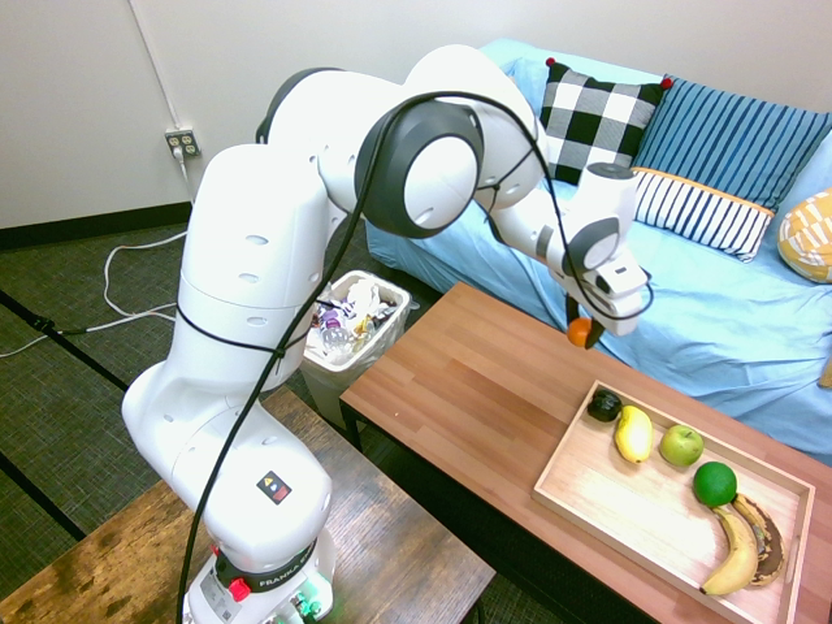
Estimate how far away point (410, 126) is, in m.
0.372
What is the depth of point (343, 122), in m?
0.402
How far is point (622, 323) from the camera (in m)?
0.832
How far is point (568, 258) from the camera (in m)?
0.724
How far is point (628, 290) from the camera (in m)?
0.815
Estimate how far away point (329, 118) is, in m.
0.412
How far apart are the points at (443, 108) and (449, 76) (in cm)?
7.5
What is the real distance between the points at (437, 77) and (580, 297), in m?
0.556
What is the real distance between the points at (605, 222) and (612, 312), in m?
0.164
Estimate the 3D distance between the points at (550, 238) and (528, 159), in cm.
22.0
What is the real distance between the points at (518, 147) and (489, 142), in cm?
3.9
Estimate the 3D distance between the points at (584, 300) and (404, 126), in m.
0.616
